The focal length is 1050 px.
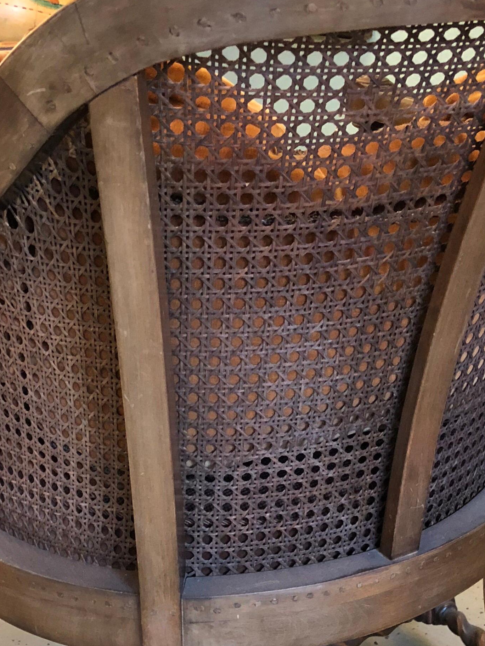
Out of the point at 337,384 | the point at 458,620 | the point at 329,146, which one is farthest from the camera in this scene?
the point at 458,620

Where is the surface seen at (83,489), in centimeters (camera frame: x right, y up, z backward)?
(-16, -17, -105)

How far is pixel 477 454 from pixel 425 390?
0.23 meters

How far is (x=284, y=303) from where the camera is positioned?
93 cm

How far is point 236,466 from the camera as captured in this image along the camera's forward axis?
102 centimetres

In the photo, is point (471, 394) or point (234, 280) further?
point (471, 394)

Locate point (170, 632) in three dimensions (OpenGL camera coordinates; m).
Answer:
(-0.07, -0.30, -1.00)

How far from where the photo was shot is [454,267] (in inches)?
36.2

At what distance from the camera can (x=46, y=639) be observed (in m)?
1.41

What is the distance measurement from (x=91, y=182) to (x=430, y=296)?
1.06ft

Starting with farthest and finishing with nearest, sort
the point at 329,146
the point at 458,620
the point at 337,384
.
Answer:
the point at 458,620, the point at 337,384, the point at 329,146

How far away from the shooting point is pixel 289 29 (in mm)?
714

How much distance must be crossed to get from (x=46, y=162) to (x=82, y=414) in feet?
0.84

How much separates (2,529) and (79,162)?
1.56 feet

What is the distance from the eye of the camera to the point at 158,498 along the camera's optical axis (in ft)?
3.10

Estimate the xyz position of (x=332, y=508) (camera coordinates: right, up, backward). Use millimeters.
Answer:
(92, -188, -1051)

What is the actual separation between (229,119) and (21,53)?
6.3 inches

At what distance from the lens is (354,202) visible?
2.85 feet

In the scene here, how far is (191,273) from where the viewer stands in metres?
0.89

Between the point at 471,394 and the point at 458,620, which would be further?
the point at 458,620

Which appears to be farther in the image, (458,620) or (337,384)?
(458,620)

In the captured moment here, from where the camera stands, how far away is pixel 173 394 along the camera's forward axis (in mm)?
930

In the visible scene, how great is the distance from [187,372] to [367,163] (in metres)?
0.25
